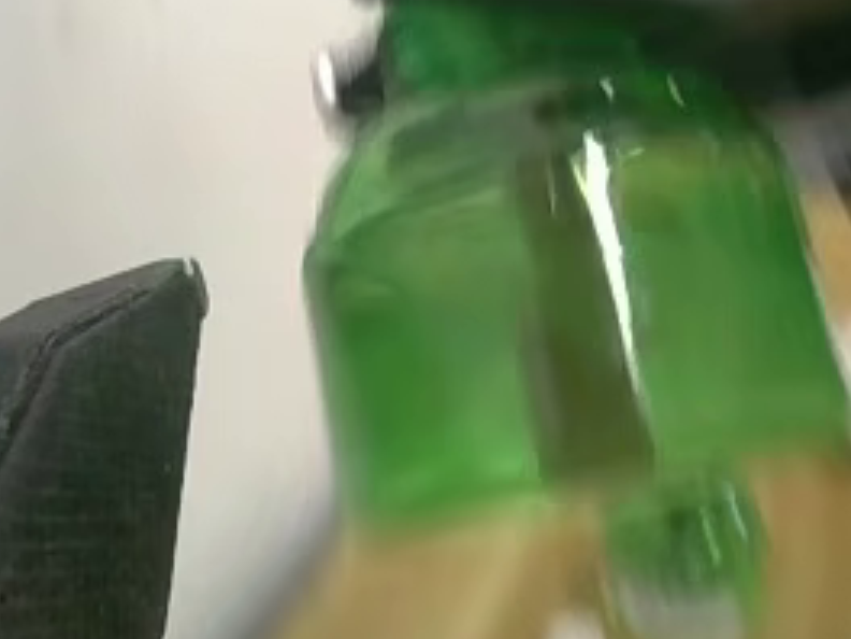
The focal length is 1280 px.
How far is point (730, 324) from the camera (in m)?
0.105
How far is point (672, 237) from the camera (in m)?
0.106
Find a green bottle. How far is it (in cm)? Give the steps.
Pixel: (562, 292)
Edge pixels: (303, 278), (792, 191)
Apparent span = sqrt((792 - 303)^2 + (278 - 191)^2) = 497 px
Real span: about 4.3 cm
Depth = focal length * real span / apparent span = 1280 * 4.3 / 497 = 11.1 cm
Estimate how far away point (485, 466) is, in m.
0.101
